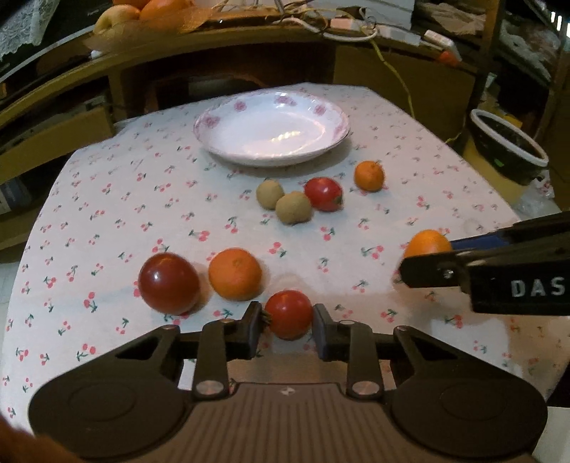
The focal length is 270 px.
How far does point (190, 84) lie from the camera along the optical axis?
1.441 ft

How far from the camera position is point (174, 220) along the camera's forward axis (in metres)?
0.226

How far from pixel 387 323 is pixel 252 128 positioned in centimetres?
28.0

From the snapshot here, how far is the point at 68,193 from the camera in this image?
25.0 centimetres

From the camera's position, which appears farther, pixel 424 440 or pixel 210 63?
pixel 210 63

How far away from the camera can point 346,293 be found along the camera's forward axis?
0.186 meters

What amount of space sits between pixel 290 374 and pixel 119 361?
110 mm

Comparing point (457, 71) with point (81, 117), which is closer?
point (81, 117)

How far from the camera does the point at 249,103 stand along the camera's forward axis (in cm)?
33.8

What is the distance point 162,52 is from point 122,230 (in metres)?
0.302

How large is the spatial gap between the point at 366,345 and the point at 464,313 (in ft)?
0.477

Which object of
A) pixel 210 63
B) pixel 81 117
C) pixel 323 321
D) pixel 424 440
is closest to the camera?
pixel 424 440

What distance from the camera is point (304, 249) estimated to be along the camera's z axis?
21.0 centimetres

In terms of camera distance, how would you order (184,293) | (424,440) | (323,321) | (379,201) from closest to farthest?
(424,440) → (323,321) → (184,293) → (379,201)

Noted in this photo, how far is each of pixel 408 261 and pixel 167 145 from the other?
0.317m

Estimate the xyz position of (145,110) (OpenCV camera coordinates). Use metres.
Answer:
(-0.262, -0.253, 0.394)

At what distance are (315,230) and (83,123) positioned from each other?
411 mm

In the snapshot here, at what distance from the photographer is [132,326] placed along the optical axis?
160 millimetres

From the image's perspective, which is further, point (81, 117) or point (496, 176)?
point (496, 176)

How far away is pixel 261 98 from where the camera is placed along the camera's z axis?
0.340m

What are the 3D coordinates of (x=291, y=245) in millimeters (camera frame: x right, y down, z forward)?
(3, -1, 213)

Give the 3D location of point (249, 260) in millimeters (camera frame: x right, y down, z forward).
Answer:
(-25, 9, 172)

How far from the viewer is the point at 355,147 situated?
309mm
